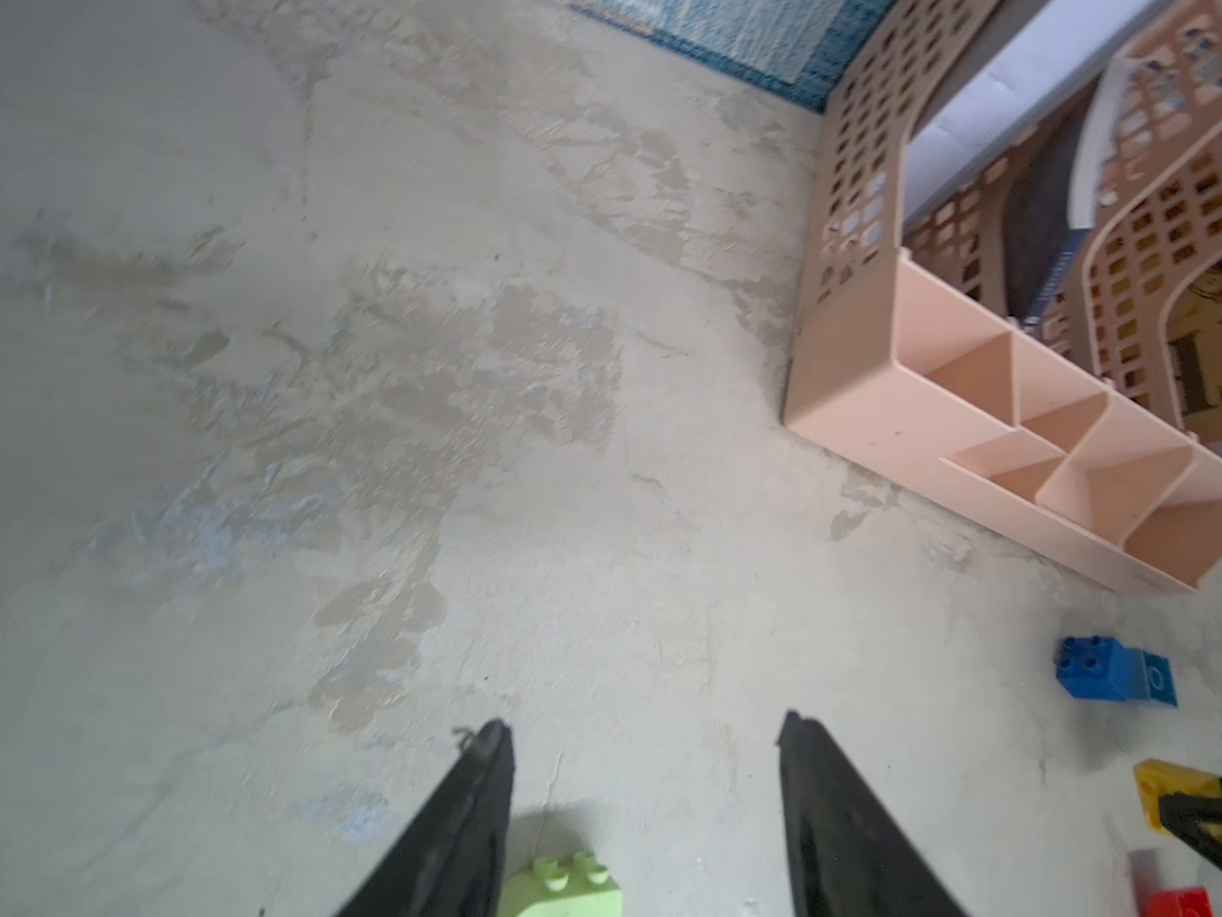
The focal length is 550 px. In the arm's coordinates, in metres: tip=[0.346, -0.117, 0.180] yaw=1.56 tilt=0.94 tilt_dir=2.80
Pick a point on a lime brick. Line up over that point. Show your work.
Lime brick: pixel (566, 898)
Where the gripper would land: (504, 713)
Error right in the picture ≈ 0.023 m
Error up in the picture ≈ -0.056 m
Picture right, in the arm's axes = (cos(yaw), sin(yaw)) = (cos(1.56), sin(1.56)) = (0.011, 1.000)
Picture up, in the arm's axes = (-sin(yaw), cos(yaw)) = (-1.000, 0.011)
Move = error right × picture right + error up × picture up = 0.023 × (0.011, 1.000) + (-0.056) × (-1.000, 0.011) = (0.056, 0.022) m
Target = tip + move = (0.346, -0.117) + (0.056, 0.022) = (0.402, -0.095) m
Length of the move = √(0.056² + 0.022²) = 0.060 m
Lined up before the move (within 0.02 m)? 0.060 ≥ 0.02, so no
